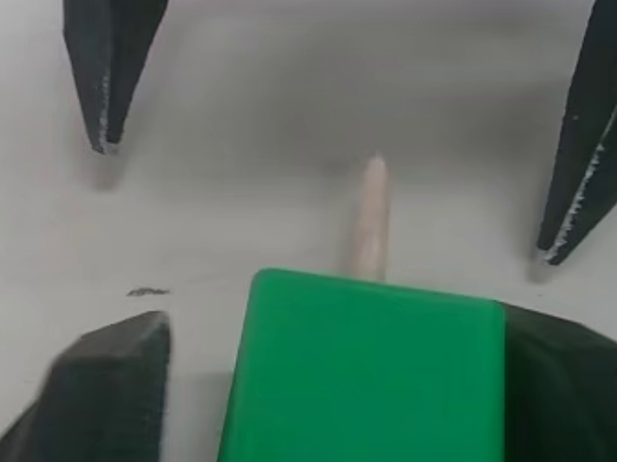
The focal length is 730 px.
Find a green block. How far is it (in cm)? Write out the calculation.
Location: (361, 453)
Endpoints: (228, 419), (501, 461)
Size in the image = sqrt((501 - 228)^2 + (461 - 419)^2) = 276 px
Physical size ≈ 2.8 cm
Distance from the camera = focal length * physical size / size in the image = 730 * 2.8 / 276 = 7.4 cm
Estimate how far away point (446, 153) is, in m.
0.129
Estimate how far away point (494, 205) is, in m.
0.123
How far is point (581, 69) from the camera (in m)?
0.109
